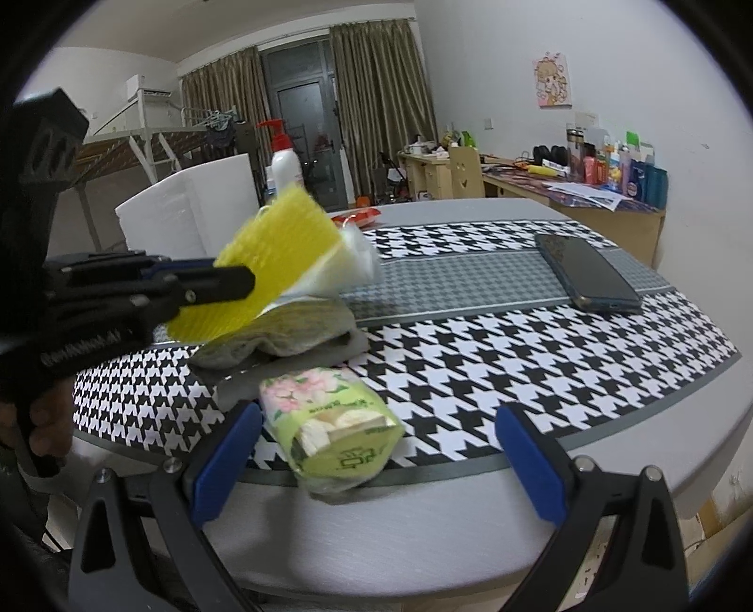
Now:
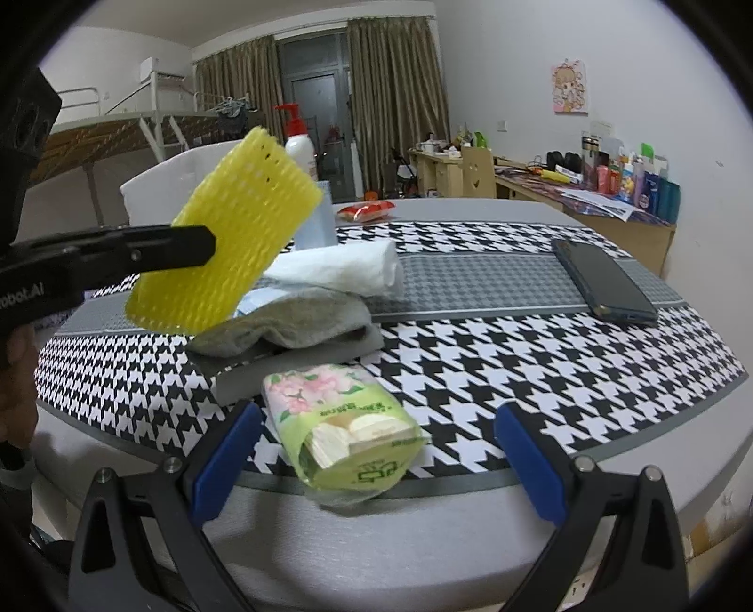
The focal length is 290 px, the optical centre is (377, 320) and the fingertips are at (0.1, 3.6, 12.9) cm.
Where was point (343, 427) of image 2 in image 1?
[330, 422]
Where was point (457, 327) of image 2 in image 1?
[439, 326]
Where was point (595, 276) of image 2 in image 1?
[576, 268]
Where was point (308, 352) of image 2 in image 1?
[300, 359]
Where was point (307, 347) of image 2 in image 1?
[297, 354]
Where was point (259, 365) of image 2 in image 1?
[256, 372]
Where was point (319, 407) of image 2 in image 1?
[308, 406]
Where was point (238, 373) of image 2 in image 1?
[237, 381]
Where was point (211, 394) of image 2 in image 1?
[213, 401]
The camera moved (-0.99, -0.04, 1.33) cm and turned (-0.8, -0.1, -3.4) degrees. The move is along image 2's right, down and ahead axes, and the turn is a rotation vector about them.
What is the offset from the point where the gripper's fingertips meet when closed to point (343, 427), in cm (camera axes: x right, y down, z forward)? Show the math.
In image 1: (330, 422)
Lens distortion: too large to triangulate
Estimated depth ≈ 10.7 cm
Right of the camera ≈ -1.3 cm
Down from the camera ≈ 4.2 cm
From the fingertips = (right, down, depth) - fingertips = (-1.3, 4.2, 10.7) - (0.1, 3.6, 12.9) = (-1.4, 0.6, -2.2) cm
Between the fingers? yes
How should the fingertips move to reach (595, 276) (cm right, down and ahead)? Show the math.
In image 1: (576, 268)
Lens distortion: too large to triangulate
Estimated depth ≈ 21.5 cm
Right of the camera ≈ 20.8 cm
Down from the camera ≈ -4.2 cm
From the fingertips = (right, down, depth) - fingertips = (20.8, -4.2, 21.5) - (0.1, 3.6, 12.9) = (20.7, -7.8, 8.6) cm
Between the fingers? no
